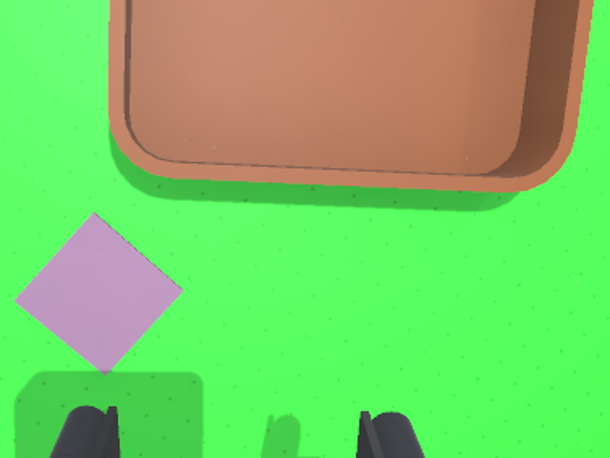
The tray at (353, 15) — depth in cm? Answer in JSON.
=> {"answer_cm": 28.0}
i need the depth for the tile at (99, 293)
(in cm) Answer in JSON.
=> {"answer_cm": 27.3}
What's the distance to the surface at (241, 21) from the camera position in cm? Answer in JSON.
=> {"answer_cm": 27.0}
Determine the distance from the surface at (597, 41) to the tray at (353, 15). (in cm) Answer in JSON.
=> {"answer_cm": 11.9}
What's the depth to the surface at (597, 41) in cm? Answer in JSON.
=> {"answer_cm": 31.0}
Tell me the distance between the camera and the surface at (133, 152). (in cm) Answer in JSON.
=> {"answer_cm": 23.6}
